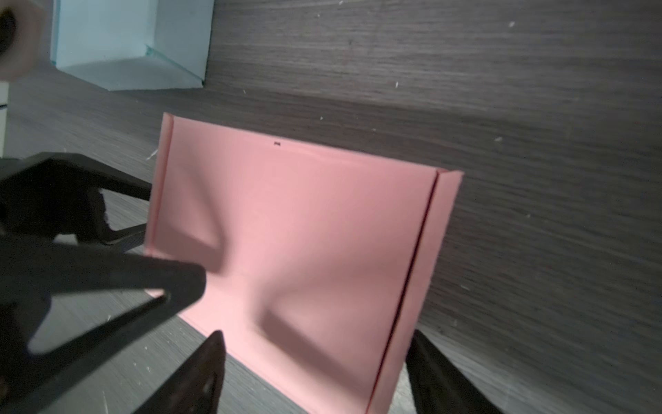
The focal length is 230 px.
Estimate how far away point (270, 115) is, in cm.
15.6
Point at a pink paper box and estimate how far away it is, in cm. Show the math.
Position in the image: (311, 227)
Endpoints: (266, 380), (313, 144)
Span in pixels = sqrt((313 - 266)^2 + (380 - 144)^2) = 241 px
Actual span: about 9.9 cm
Depth = focal length * actual span / span in pixels = 230 * 9.9 / 241 = 9.4 cm
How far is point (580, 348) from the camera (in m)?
0.091
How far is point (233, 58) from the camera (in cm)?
17.0
